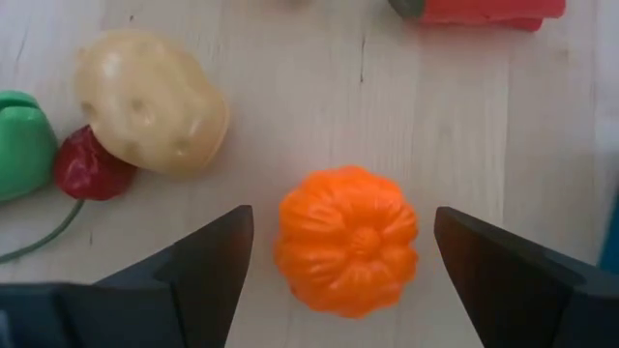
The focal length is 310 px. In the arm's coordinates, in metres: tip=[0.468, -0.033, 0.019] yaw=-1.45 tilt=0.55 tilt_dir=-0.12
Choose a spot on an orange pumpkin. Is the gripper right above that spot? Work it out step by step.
Orange pumpkin: at (346, 257)
Where the gripper would land: (338, 224)
Offset right in the picture ≈ 0.001 m
Offset up in the picture ≈ -0.010 m
Picture right, in the arm's axes = (cos(yaw), sin(yaw)) = (cos(-1.45), sin(-1.45)) = (0.121, -0.993)
Picture up, in the arm's axes = (-sin(yaw), cos(yaw)) = (0.993, 0.121)
Move = offset right · picture right + offset up · picture up = 0.001 · (0.121, -0.993) + (-0.010) · (0.993, 0.121) = (-0.010, -0.002) m
Goal = tip + move = (0.468, -0.033) + (-0.010, -0.002) = (0.458, -0.035) m
Distance to move = √((-0.010)² + (-0.002)²) = 0.010 m
Lined up (within 0.02 m)? 0.010 < 0.02, so yes
